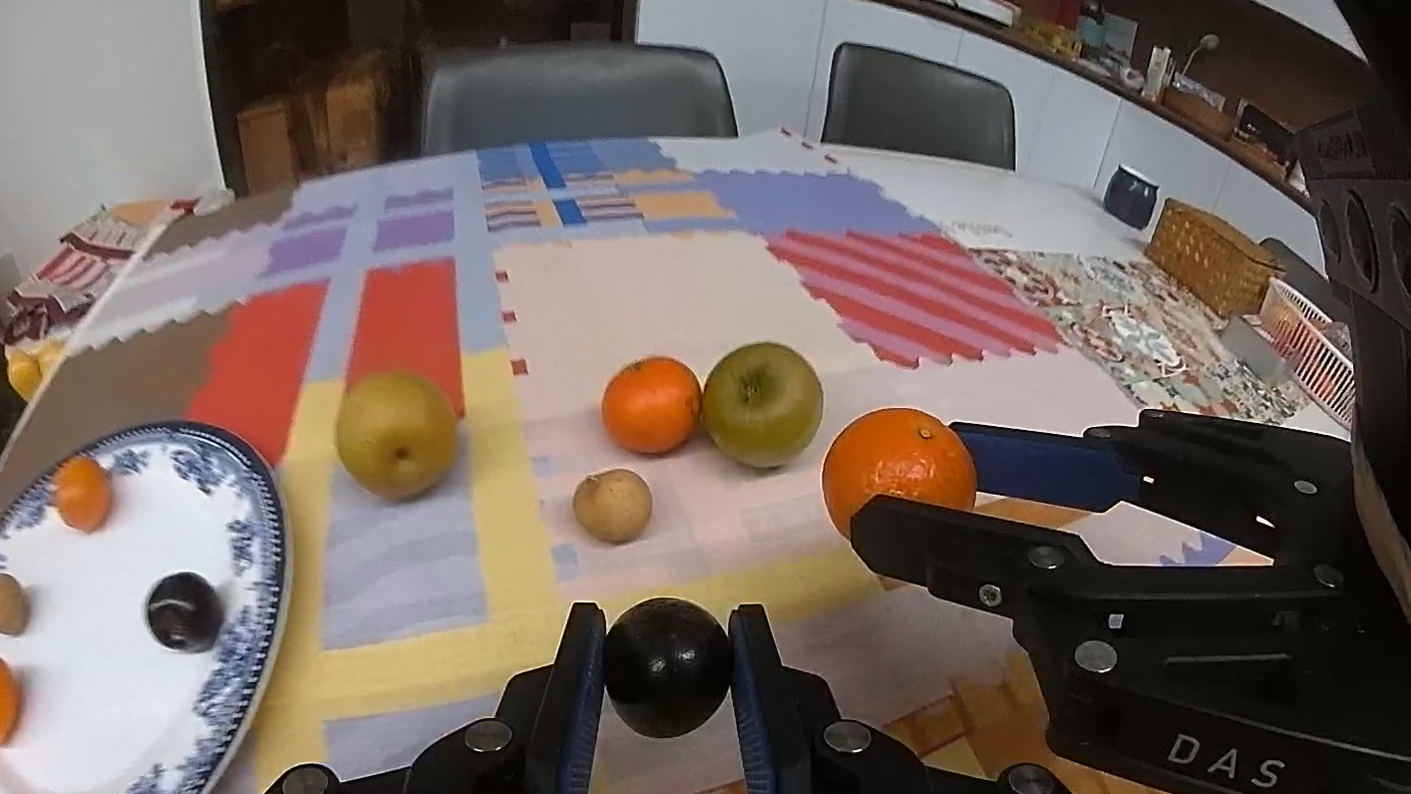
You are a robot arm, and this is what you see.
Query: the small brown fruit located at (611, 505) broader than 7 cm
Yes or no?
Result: No.
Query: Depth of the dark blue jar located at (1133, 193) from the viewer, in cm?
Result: 69.1 cm.
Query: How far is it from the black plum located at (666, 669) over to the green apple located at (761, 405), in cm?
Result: 13.8 cm.
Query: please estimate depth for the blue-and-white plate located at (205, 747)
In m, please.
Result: 0.134 m.
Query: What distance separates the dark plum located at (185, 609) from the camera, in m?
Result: 0.154 m.
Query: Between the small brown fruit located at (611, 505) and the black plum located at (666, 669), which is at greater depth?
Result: The small brown fruit.
